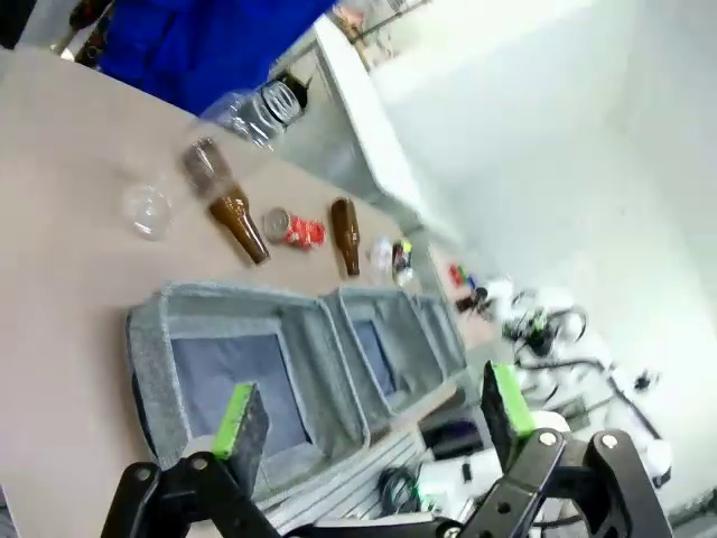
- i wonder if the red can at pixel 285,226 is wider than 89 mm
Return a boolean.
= False
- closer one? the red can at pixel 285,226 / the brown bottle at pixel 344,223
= red can
